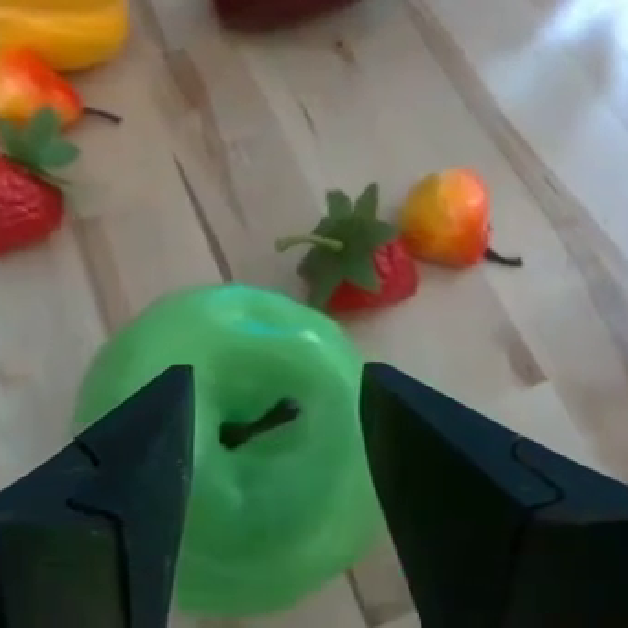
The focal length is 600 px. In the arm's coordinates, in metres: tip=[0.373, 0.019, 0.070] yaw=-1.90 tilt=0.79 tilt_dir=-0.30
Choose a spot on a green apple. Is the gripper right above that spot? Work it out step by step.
Green apple: pixel (223, 448)
Spot straight below the gripper: (288, 413)
Error right in the picture ~ -0.013 m
Error up in the picture ~ -0.006 m
Picture right, in the arm's axes = (cos(yaw), sin(yaw)) = (cos(-1.90), sin(-1.90)) = (-0.323, -0.946)
Picture up, in the arm's axes = (-sin(yaw), cos(yaw)) = (0.946, -0.323)
Move = error right * picture right + error up * picture up = -0.013 * (-0.323, -0.946) + (-0.006) * (0.946, -0.323) = (-0.001, 0.014) m
New position = tip + move = (0.373, 0.019) + (-0.001, 0.014) = (0.372, 0.033) m
Length of the move = sqrt((-0.001)**2 + 0.014**2) = 0.014 m
Lined up (within 0.02 m)? 0.014 < 0.02, so yes
